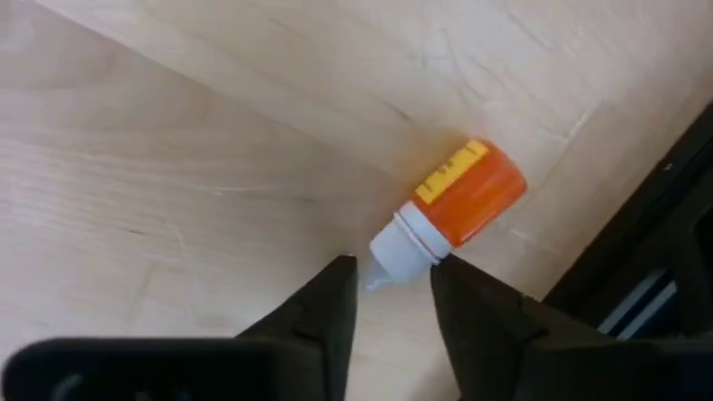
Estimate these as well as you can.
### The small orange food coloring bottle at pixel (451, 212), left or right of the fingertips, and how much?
1.1 cm to the right or so.

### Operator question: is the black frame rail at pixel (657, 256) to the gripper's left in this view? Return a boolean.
false

